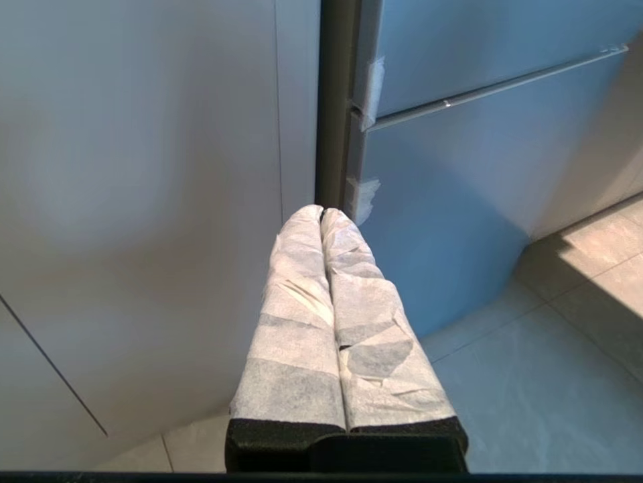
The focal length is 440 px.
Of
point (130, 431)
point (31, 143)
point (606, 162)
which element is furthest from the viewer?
point (606, 162)

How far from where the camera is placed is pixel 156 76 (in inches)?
20.39

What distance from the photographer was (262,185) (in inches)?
28.46

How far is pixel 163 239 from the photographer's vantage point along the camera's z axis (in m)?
0.684

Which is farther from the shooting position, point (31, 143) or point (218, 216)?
point (218, 216)

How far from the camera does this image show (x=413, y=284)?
3.444ft

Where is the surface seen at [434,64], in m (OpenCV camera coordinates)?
(0.156, -0.249, 0.638)

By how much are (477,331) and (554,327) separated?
0.757 feet

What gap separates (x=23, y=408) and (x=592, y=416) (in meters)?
1.318

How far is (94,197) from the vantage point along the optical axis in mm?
575

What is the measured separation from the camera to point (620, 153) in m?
1.372

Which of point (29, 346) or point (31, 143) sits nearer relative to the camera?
point (31, 143)

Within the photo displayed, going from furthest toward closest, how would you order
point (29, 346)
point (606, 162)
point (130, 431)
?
point (606, 162) → point (130, 431) → point (29, 346)

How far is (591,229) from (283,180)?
1375mm

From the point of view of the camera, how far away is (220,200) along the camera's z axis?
2.289 feet

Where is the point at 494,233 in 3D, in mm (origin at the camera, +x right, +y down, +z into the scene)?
(406, -22, 1091)

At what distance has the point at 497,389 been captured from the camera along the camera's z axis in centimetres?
122.7

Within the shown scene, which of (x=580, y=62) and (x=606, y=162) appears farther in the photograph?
(x=606, y=162)

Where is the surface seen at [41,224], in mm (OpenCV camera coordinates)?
(-376, -24, 557)

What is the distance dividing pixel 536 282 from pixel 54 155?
1.424 meters

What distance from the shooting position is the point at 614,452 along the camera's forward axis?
3.715 feet

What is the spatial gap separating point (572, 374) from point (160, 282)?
1134 mm

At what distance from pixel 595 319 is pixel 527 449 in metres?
0.503
